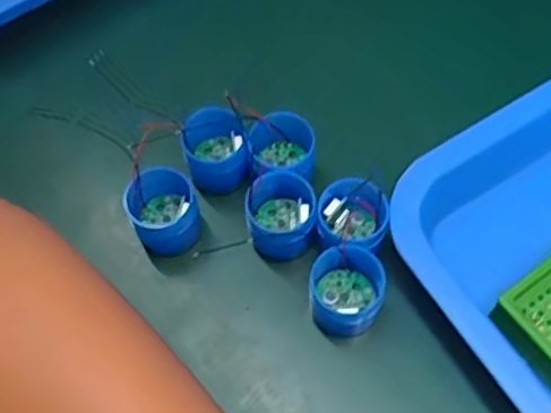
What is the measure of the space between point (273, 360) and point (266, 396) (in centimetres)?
1.5

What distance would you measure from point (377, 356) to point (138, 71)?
23.3 cm

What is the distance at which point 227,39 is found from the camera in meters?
0.437

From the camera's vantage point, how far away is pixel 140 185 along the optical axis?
0.303 meters

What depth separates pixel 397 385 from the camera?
27.8 centimetres

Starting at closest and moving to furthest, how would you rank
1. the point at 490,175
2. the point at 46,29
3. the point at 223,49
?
the point at 490,175 < the point at 46,29 < the point at 223,49

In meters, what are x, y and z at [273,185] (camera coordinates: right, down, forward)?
(-0.001, -0.009, 0.298)

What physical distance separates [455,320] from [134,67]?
0.248m

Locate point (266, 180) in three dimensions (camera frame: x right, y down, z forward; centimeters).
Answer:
(-0.4, -1.1, 29.5)

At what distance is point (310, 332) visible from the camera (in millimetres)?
291

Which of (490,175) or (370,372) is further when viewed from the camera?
(490,175)

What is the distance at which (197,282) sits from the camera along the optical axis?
307 mm

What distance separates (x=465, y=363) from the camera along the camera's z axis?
27.8cm

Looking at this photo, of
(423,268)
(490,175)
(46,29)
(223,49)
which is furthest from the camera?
(223,49)

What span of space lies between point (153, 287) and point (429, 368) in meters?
0.121

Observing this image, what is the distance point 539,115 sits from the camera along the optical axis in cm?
31.0

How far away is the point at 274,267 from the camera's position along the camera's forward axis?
1.006ft

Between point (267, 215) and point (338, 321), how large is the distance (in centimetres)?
5.8

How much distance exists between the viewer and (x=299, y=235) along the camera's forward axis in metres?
0.296

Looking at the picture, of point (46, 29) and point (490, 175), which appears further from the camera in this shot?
point (46, 29)

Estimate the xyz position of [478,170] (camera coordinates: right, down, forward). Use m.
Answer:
(0.089, -0.016, 0.308)

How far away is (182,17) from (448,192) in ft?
0.668

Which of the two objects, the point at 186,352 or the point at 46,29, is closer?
the point at 186,352
